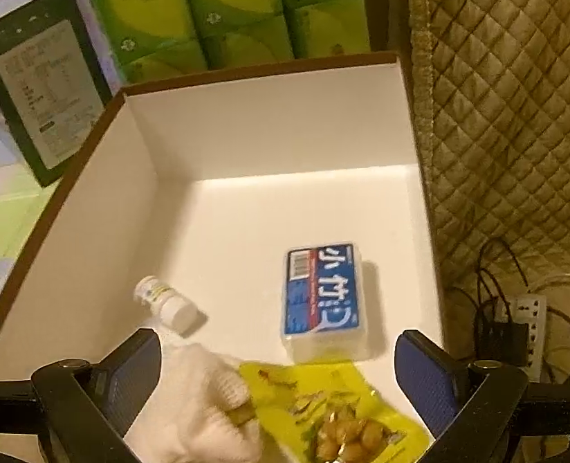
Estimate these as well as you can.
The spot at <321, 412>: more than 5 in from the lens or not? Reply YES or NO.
YES.

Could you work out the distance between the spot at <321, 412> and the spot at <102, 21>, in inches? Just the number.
14.5

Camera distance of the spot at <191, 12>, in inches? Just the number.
17.2

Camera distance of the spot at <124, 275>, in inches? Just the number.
16.7

